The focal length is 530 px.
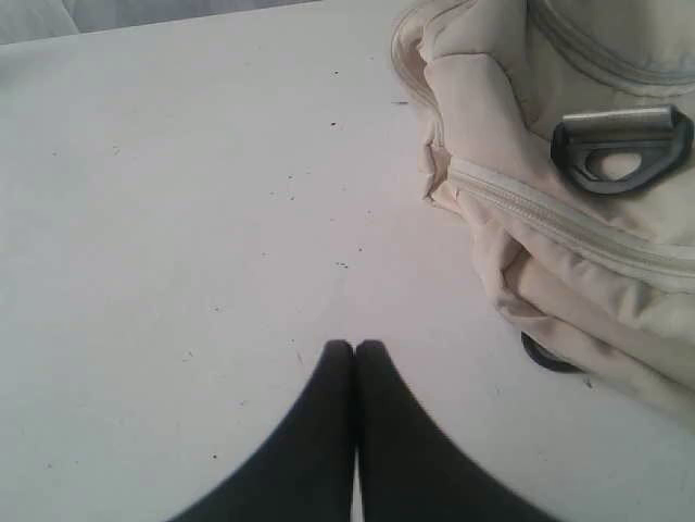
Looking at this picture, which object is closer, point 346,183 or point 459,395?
point 459,395

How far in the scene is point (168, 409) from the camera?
0.264 metres

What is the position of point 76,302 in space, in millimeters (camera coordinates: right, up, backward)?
(-164, -40, -328)

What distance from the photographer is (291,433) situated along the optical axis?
0.080 meters

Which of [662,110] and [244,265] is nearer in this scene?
[662,110]

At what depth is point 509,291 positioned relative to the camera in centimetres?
23.6

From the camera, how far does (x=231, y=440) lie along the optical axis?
0.809 ft

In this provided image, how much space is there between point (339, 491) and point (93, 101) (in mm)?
558

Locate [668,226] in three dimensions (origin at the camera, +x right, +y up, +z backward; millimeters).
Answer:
(108, 3, -180)

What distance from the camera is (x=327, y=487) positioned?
66 millimetres

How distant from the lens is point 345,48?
55.2cm

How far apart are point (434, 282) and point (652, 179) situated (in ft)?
0.438

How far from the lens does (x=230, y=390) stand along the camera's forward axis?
0.871 ft

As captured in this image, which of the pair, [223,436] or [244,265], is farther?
[244,265]

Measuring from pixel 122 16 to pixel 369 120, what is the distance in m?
0.483

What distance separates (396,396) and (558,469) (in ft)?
0.513

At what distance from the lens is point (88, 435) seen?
261 mm
